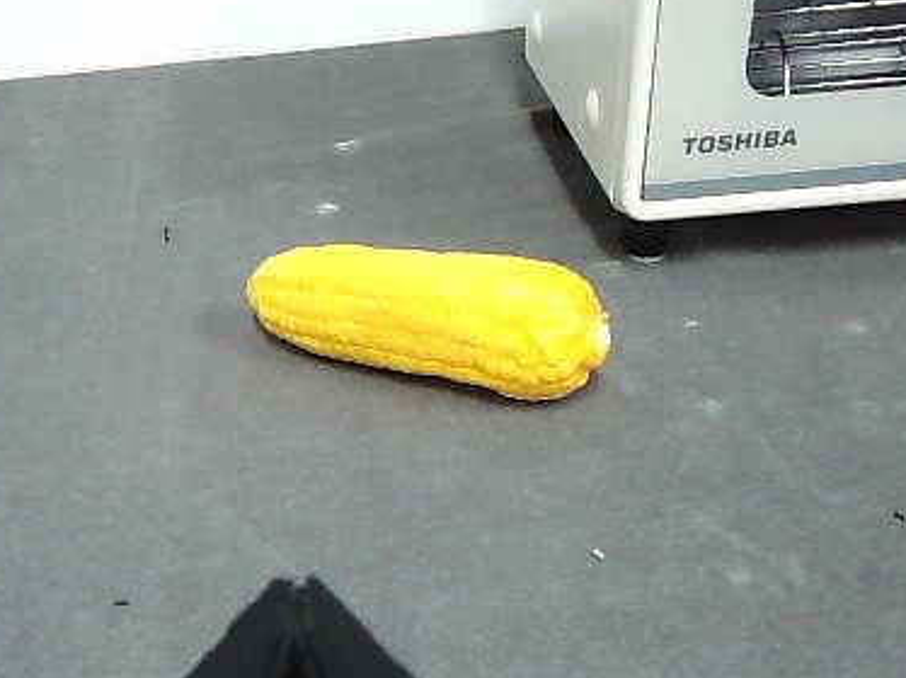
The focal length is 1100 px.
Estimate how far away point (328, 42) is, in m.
0.730
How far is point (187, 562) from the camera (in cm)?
31.4
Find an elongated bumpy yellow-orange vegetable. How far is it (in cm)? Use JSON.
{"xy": [429, 318], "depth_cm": 36.0}
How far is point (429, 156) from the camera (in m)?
0.556
